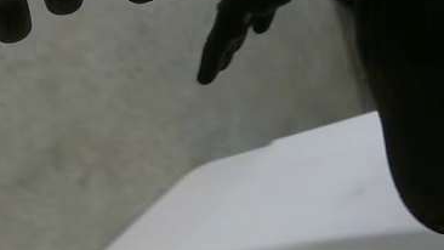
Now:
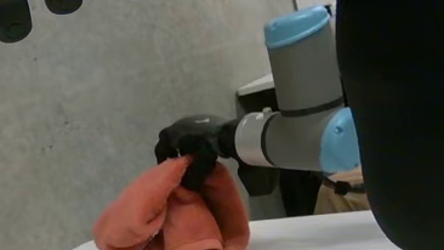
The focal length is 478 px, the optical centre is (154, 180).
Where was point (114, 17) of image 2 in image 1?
out of view
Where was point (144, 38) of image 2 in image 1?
out of view
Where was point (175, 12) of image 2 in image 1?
out of view
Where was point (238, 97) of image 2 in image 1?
out of view
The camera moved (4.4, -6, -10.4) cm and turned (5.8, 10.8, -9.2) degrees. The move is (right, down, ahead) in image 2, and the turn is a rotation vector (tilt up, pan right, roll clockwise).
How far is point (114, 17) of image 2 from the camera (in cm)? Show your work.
In image 1: out of view, so can't triangulate
Estimated depth ≈ 120.6 cm
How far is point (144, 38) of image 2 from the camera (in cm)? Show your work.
In image 1: out of view, so can't triangulate
Estimated depth ≈ 131.2 cm
